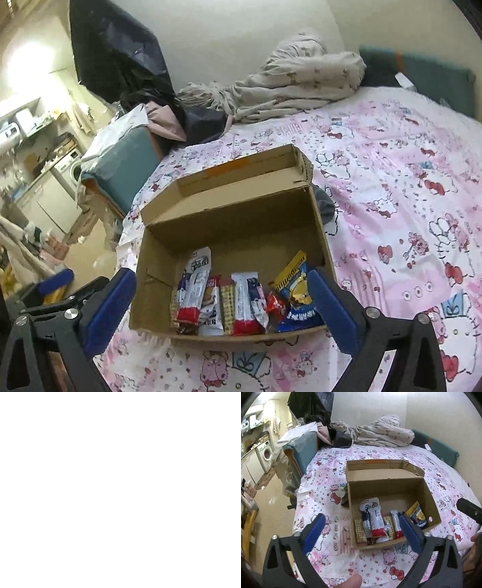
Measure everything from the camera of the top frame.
Measure the surface at (224, 208) to the box at (237, 221), straight line. [m]
Answer: 0.039m
Measure the surface at (157, 89) to the surface at (177, 114), straight line. [m]
Answer: 0.203m
Measure the surface at (46, 242) to the surface at (92, 206), straight line. [m]
Answer: 1.511m
Measure the surface at (318, 83) to the surface at (132, 124), straight line. [m]
Answer: 0.914m
which is deeper the box at (237, 221) or the surface at (132, 124)
Answer: the surface at (132, 124)
Of the surface at (46, 242) and the surface at (92, 206), which one is farther from the camera?
Answer: the surface at (46, 242)
